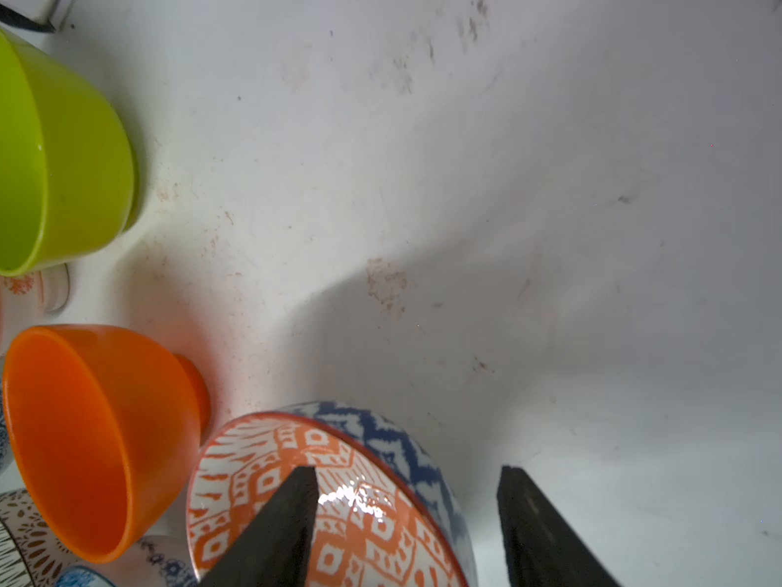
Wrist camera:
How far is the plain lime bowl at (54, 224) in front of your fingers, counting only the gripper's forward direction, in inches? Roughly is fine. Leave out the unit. 3
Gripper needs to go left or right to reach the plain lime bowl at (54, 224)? left
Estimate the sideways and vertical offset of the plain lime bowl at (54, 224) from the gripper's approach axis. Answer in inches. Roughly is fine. 6 to the left; 2 up
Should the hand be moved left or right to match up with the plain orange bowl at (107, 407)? left
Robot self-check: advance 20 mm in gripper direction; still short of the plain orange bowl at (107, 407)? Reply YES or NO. YES
